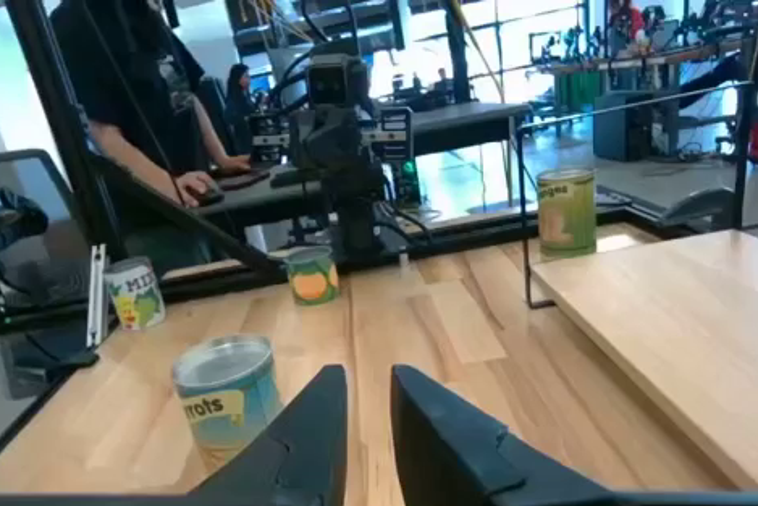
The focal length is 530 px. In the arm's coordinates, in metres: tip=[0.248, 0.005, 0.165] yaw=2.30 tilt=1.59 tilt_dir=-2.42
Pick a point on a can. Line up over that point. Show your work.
Can: at (225, 382)
Where the gripper would land: below the picture
Error right in the picture ≈ -0.090 m
Error up in the picture ≈ 0.195 m
Picture right, in the arm's axes = (cos(yaw), sin(yaw)) = (cos(2.30), sin(2.30)) = (-0.666, 0.746)
Picture up, in the arm's axes = (-sin(yaw), cos(yaw)) = (-0.746, -0.666)
Move = error right × picture right + error up × picture up = -0.090 × (-0.666, 0.746) + 0.195 × (-0.746, -0.666) = (-0.086, -0.197) m
New position = tip + move = (0.248, 0.005) + (-0.086, -0.197) = (0.162, -0.192) m
Distance to move = √((-0.086)² + (-0.197)²) = 0.215 m
Already lined up (within 0.02 m)? 0.215 ≥ 0.02, so no
